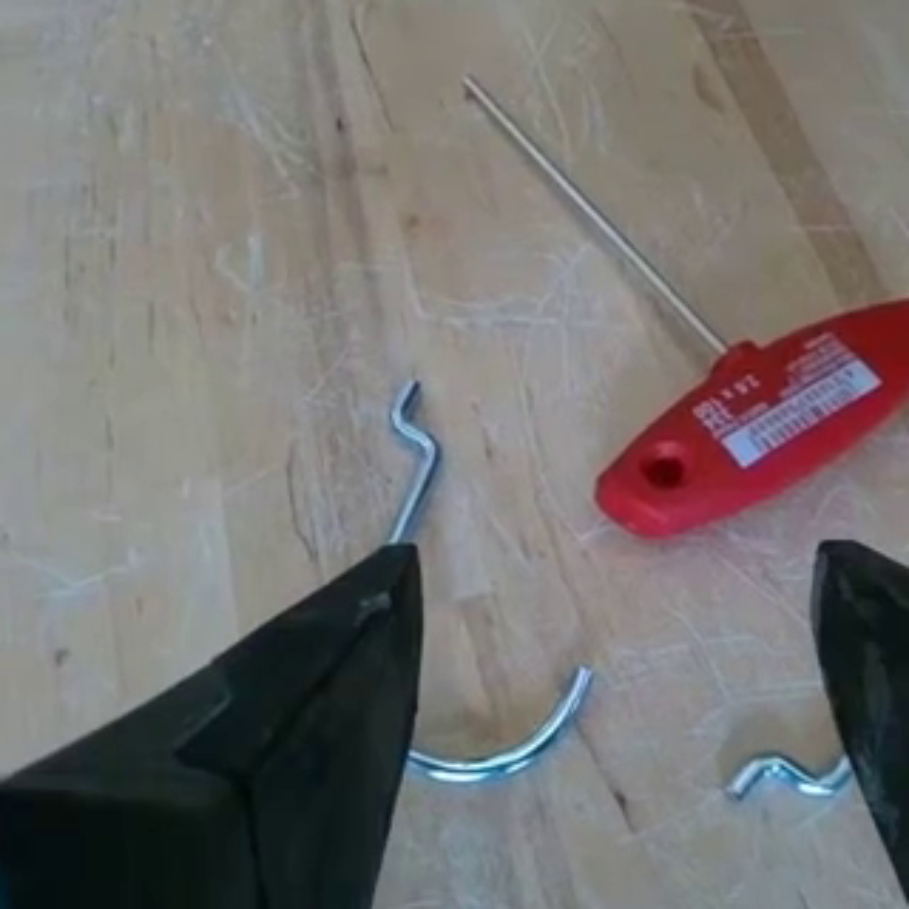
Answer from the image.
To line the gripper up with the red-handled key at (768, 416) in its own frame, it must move 0.1 centimeters up.
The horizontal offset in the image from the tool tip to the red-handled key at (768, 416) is 3.1 centimeters to the right.
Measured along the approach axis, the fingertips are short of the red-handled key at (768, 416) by 6.0 centimeters.
